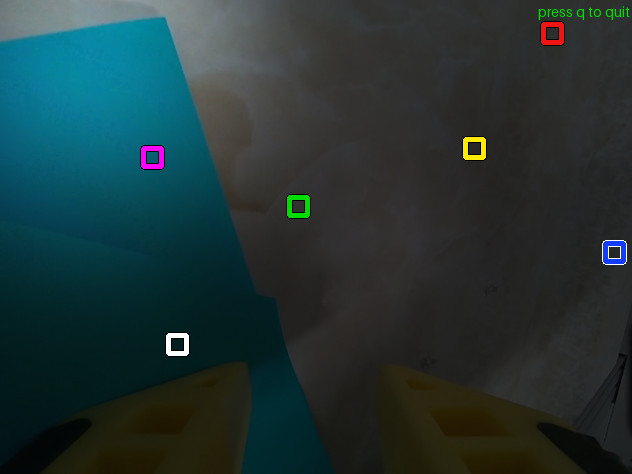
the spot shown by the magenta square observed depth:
7 centimetres
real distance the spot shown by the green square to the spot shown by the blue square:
38 centimetres
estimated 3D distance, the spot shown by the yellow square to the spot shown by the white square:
12 centimetres
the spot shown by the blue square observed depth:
35 centimetres
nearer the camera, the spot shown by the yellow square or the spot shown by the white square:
the spot shown by the white square
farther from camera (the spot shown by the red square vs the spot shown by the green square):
the spot shown by the red square
